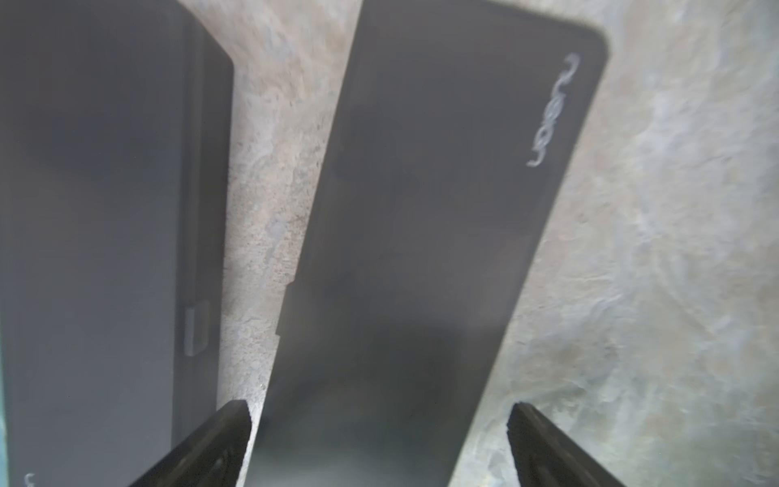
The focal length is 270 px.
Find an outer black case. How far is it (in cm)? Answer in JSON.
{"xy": [436, 191], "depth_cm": 10.4}
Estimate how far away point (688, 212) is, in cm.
10.1
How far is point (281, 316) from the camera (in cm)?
11.6
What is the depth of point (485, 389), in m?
0.115
